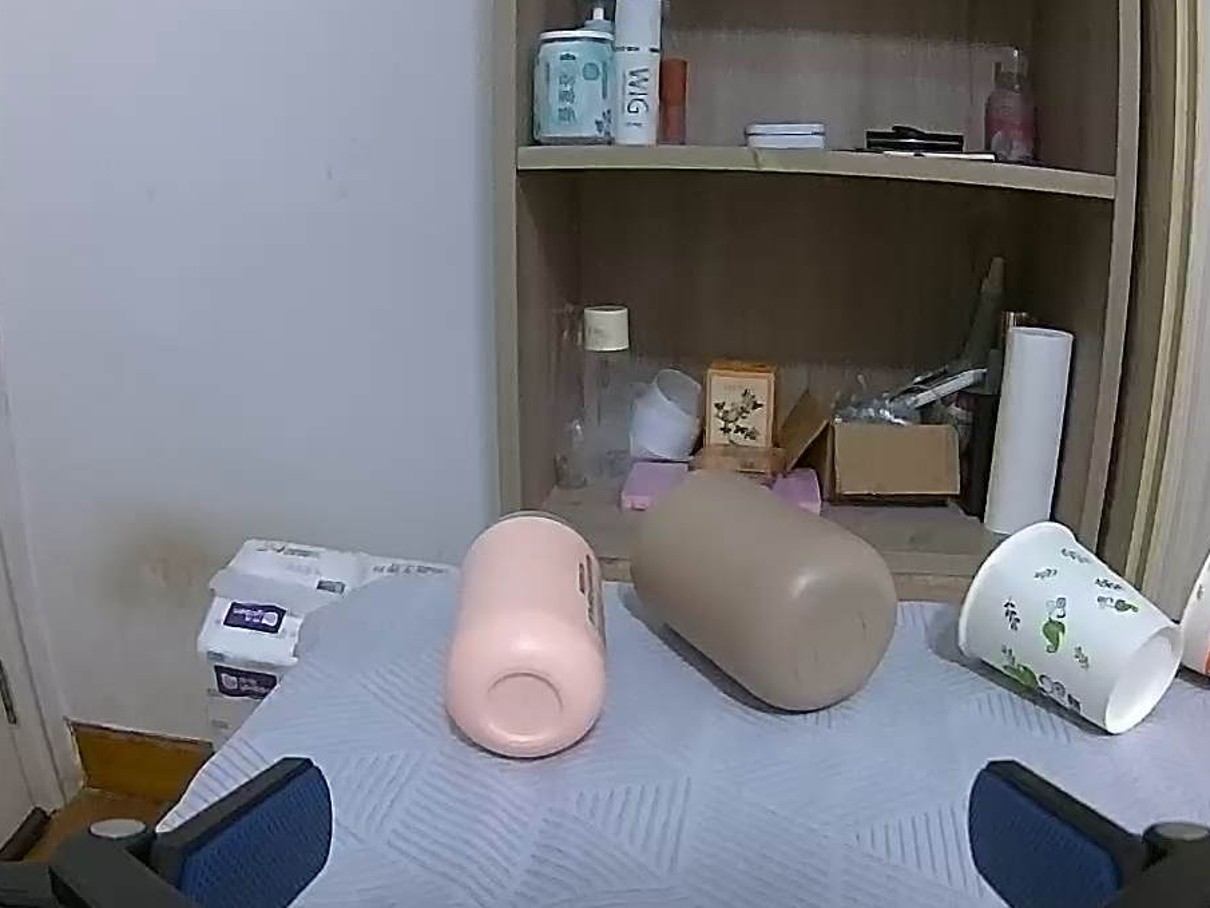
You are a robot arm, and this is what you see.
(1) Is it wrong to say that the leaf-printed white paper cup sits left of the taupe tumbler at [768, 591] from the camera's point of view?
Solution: yes
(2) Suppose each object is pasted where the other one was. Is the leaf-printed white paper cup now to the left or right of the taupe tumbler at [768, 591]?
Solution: left
